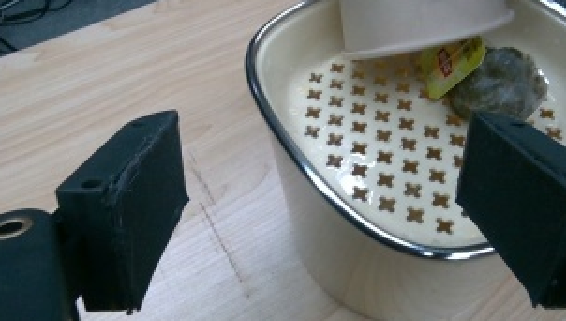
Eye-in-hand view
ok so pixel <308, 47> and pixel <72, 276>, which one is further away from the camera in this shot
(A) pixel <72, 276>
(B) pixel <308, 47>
B
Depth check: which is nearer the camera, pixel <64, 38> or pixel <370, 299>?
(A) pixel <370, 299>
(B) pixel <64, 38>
A
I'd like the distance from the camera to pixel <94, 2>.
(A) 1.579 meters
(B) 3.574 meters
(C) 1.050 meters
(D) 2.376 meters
A
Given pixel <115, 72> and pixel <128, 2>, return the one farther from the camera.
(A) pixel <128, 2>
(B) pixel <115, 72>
A
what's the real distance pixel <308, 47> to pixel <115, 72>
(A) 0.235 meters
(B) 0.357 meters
A
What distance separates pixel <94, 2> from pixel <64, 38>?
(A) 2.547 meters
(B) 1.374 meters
B
